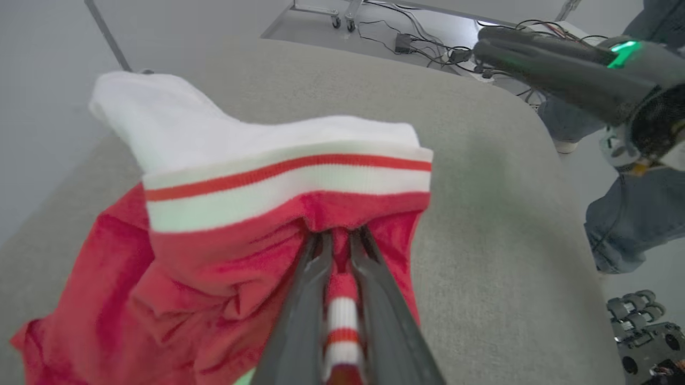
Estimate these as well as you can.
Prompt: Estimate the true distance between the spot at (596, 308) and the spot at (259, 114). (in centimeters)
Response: 36.5

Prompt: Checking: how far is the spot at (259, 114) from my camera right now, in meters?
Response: 0.299

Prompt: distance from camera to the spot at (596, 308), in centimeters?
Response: 20.2

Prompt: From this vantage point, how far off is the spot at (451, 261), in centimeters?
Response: 20.1

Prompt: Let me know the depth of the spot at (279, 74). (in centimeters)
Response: 36.3

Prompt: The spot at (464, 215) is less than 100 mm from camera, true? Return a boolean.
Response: False

